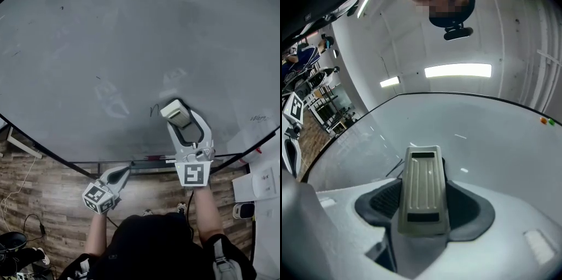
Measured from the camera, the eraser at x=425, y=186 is 8.7 cm away.
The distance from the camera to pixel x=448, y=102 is 30.3 cm.
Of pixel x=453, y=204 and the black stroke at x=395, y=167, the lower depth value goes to pixel x=453, y=204.
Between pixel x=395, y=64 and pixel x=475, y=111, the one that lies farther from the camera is pixel x=395, y=64.
